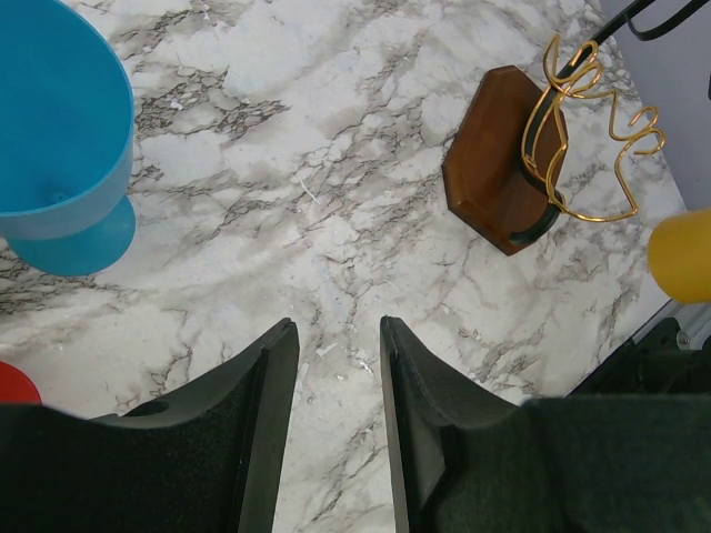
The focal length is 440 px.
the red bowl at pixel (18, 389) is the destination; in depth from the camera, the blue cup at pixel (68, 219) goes farther
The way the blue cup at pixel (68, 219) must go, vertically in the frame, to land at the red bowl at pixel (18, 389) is down.
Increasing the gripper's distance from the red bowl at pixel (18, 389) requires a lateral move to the right.
